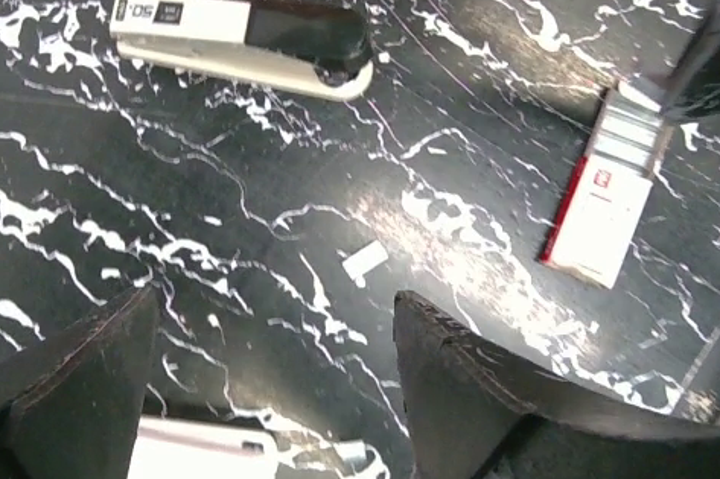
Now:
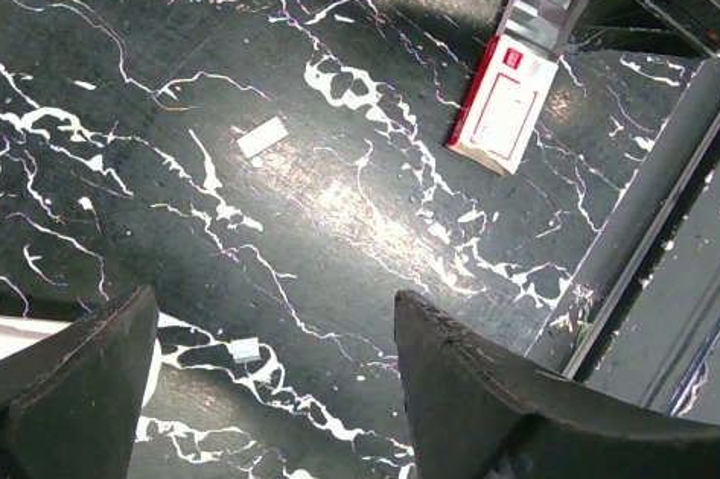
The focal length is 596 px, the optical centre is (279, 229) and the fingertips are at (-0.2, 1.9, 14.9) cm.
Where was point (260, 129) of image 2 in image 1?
[363, 253]
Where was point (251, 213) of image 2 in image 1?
[356, 328]
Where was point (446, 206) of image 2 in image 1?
[542, 318]
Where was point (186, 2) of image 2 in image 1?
[296, 146]
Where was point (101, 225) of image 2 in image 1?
[226, 340]
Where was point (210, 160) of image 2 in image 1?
[319, 281]
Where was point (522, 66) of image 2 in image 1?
[613, 184]
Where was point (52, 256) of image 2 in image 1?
[186, 366]
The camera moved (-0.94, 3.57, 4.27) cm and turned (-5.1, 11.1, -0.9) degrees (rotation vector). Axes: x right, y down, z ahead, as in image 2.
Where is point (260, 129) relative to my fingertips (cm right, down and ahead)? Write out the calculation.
Same point in image 1: (363, 253)
Lens distortion: small
Without the rotation = (363, 253) rotated by (5.1, -11.1, 0.9) degrees = (247, 200)
Disparity in y = 200 - 129 = 71 px
Pixels from centre = 200 - 229 = -29 px
Depth = (focal length * move down - pixels from centre * move ahead) / disparity = (596 * 3.57 - (-29) * 4.27) / 71 = (2127.72 - (-123.83)) / 71 = 2251.55 / 71 = 31.7 cm
Right of the camera = (x - centre x) * depth / focal length = (260 - 279) * 31.7 / 596 = -1.0 cm
Down from the camera = (y - centre y) * depth / focal length = (129 - 229) * 31.7 / 596 = -5.3 cm
From the fingertips = (right, down, depth) - fingertips = (-1.0, -5.3, 31.7) - (-0.2, 1.9, 14.9) = (-0.8, -7.2, 16.8) cm
Between the fingers? no
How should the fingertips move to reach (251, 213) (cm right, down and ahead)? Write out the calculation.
Same point in image 1: (356, 328)
Lens distortion: small
Without the rotation = (356, 328) rotated by (5.1, -11.1, 0.9) degrees = (239, 274)
Disparity in y = 274 - 213 = 61 px
Pixels from centre = 274 - 229 = 45 px
Depth = (focal length * move down - pixels from centre * move ahead) / disparity = (596 * 3.57 - 45 * 4.27) / 61 = (2127.72 - 192.15) / 61 = 1935.57 / 61 = 31.7 cm
Right of the camera = (x - centre x) * depth / focal length = (251 - 279) * 31.7 / 596 = -1.5 cm
Down from the camera = (y - centre y) * depth / focal length = (213 - 229) * 31.7 / 596 = -0.9 cm
From the fingertips = (right, down, depth) - fingertips = (-1.5, -0.9, 31.7) - (-0.2, 1.9, 14.9) = (-1.3, -2.8, 16.8) cm
Between the fingers? no
